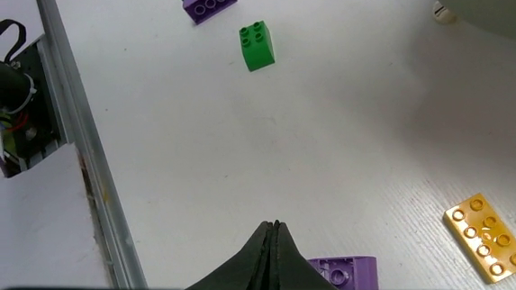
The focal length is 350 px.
**Is the small green lego at x=255, y=37 positioned on the right or on the left of the yellow-orange lego at x=473, y=222, as seen in the image?**
Left.

**is a 4.9 cm opening between the fingers wide enough for the small green lego at x=255, y=37? Answer yes or no.**
Yes.

**Is the yellow-orange lego at x=473, y=222 wider than 8 cm in width? Answer yes or no.**
No.

**To get the yellow-orange lego at x=473, y=222 onto the small green lego at x=255, y=37, is the required image direction down or up?**
Up.

